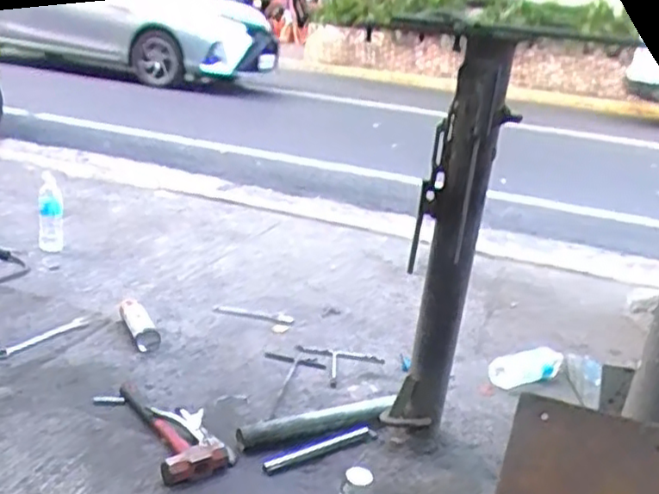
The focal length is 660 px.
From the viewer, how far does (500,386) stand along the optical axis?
177.1 centimetres

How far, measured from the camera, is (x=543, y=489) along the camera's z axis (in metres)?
1.24

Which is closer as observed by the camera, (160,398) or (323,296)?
(160,398)

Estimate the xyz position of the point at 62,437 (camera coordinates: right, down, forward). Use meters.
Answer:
(-0.562, 0.402, 1.372)

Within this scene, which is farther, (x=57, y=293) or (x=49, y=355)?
(x=57, y=293)

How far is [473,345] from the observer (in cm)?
203.9

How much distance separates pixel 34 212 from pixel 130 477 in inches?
63.85

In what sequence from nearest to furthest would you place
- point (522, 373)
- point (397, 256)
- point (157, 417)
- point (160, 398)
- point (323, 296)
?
1. point (157, 417)
2. point (160, 398)
3. point (522, 373)
4. point (323, 296)
5. point (397, 256)

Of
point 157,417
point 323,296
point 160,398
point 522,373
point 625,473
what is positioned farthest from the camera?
point 323,296

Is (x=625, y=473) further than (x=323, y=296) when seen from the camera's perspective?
No

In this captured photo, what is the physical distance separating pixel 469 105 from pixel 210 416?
86.1 cm

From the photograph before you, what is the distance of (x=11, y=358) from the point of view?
163.0 centimetres

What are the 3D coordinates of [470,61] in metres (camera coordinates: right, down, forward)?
(0.245, -0.322, 1.156)

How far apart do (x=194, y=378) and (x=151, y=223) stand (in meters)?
1.33

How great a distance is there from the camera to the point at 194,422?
4.682 ft

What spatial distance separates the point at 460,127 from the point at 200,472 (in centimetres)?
81.5

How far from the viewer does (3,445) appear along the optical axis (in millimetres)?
1306

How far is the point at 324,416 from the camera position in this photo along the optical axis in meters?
1.47

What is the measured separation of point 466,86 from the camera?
1.17 metres

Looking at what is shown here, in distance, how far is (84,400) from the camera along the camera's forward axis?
1.51 metres

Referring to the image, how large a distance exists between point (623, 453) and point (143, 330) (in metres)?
1.19

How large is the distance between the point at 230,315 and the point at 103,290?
45.5 centimetres

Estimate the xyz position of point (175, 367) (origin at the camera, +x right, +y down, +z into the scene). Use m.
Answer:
(-0.396, 0.311, 1.684)
